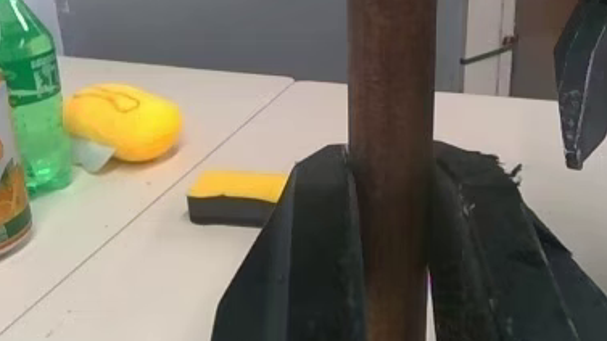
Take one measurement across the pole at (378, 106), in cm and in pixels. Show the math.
Actual size ~ 1.1 cm
Opposite edges: (350, 106), (432, 106)
Size in the image = 432 - 350 = 82 px
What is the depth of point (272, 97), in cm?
61.6
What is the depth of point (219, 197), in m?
0.40
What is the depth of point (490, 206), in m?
0.08
